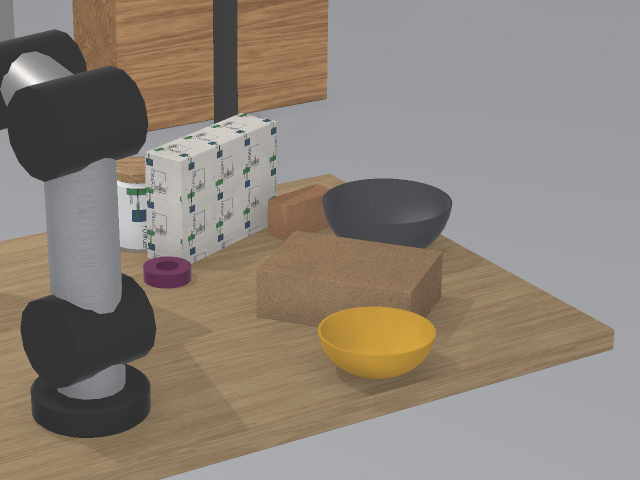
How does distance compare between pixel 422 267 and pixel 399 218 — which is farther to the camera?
pixel 399 218

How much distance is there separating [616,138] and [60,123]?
136.95 inches

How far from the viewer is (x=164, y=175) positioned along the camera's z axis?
248.4 cm

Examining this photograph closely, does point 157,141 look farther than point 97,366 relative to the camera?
Yes

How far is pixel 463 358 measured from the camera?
2269mm

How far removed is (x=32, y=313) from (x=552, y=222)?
107.23 inches

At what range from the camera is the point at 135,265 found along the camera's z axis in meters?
2.524

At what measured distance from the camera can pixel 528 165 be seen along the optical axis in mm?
5017

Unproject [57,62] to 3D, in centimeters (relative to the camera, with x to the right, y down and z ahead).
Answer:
(-30.4, -20.6, 218.8)

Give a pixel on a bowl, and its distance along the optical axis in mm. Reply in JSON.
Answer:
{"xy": [388, 209], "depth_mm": 2642}

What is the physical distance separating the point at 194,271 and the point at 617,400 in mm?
1473

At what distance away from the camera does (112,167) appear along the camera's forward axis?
200.9cm

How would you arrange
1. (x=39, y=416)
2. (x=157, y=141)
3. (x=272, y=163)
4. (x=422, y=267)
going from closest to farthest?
(x=39, y=416)
(x=422, y=267)
(x=272, y=163)
(x=157, y=141)

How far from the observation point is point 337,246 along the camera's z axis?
7.947 ft

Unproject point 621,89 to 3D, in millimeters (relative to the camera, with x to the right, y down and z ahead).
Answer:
(904, -451, 5654)

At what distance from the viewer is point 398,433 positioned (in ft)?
11.814

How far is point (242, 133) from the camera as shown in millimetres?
2566

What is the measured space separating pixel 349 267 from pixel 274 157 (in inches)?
12.94
